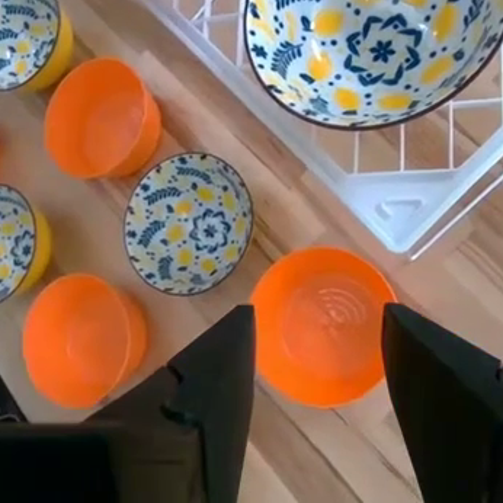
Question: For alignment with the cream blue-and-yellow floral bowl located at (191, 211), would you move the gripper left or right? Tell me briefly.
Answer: The cream blue-and-yellow floral bowl located at (191, 211)? left.

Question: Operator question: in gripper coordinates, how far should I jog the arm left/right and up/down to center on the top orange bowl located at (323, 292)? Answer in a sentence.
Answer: The alignment correction needed for the top orange bowl located at (323, 292) in the gripper's frame is 0.024 m right and 0.125 m down.

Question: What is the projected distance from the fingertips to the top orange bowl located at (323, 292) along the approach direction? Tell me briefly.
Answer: 0.263 m forward.

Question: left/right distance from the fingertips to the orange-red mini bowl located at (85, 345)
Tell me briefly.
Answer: From here, 0.207 m left.

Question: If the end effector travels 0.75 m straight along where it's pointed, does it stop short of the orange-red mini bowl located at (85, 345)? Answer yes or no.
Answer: No

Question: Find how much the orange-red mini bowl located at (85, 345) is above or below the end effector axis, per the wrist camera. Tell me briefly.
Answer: Around 0.203 m down, I think.

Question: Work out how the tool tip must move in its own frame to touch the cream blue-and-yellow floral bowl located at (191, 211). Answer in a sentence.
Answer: Move the gripper 0.096 m left, 0.071 m down and 0.324 m forward.

